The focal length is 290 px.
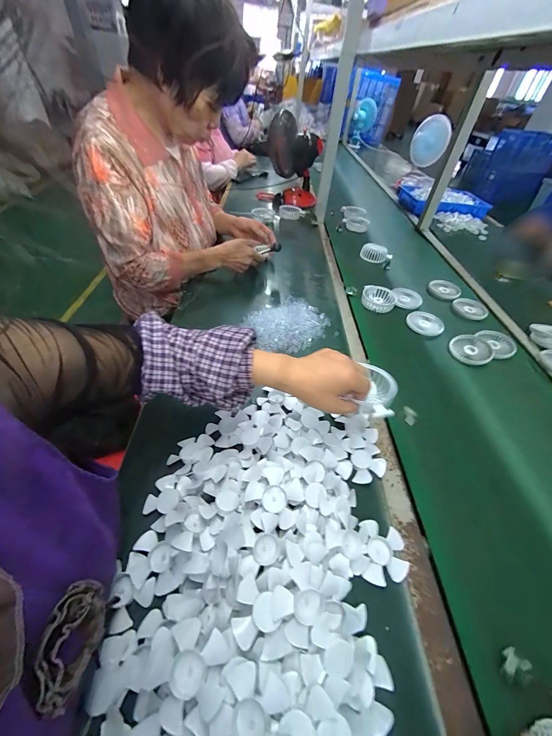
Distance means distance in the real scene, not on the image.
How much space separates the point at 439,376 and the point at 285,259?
1.904 feet

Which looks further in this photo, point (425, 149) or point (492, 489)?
point (425, 149)

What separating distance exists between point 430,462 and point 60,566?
23.80 inches

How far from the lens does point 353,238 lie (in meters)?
1.192

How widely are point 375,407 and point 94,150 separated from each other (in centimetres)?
72.6

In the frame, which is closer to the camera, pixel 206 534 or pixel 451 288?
pixel 206 534

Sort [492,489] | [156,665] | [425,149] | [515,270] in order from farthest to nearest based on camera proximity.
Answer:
[425,149], [515,270], [492,489], [156,665]

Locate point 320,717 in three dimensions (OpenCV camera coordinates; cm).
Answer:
(3.8, 30.0, 24.8)

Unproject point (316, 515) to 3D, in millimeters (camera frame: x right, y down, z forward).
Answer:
(53, 194, 378)

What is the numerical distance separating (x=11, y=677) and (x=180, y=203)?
0.857 m

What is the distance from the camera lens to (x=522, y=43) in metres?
0.755

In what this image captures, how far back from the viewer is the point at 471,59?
979 millimetres

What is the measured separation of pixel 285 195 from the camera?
4.350 ft

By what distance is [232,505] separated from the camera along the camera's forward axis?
0.375m

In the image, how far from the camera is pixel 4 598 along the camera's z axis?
6.67 inches

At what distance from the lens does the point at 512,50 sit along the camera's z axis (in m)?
0.790

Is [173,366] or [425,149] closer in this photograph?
[173,366]

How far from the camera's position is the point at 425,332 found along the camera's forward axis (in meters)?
0.729

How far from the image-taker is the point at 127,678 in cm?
28.1

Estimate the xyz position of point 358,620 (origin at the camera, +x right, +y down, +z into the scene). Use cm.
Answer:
(8.5, 25.9, 29.6)

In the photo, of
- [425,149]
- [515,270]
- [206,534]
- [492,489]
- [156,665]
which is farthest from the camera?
[425,149]

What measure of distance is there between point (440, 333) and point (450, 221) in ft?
3.108

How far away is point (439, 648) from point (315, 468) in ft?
0.748
